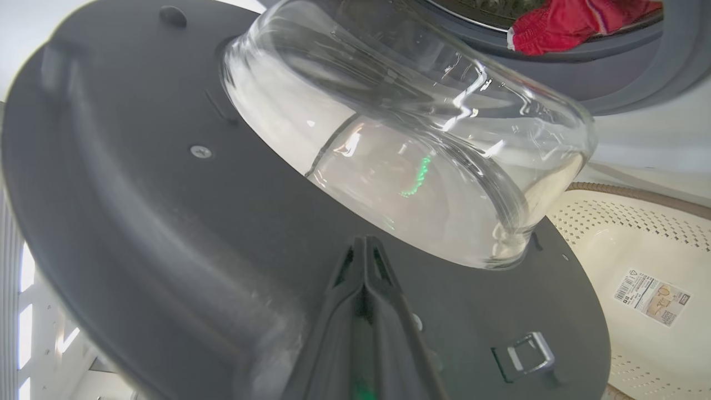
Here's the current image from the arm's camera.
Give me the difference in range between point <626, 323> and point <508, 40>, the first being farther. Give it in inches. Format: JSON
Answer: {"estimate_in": 3.5}
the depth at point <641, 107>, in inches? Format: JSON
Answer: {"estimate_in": 9.2}
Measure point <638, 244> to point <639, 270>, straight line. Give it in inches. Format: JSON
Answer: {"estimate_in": 1.7}
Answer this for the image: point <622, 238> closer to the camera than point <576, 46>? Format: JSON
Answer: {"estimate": false}
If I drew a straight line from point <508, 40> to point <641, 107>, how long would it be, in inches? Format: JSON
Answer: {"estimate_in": 5.9}
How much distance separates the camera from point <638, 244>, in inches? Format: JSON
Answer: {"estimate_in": 15.9}
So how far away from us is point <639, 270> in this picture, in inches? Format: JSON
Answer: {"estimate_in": 16.2}
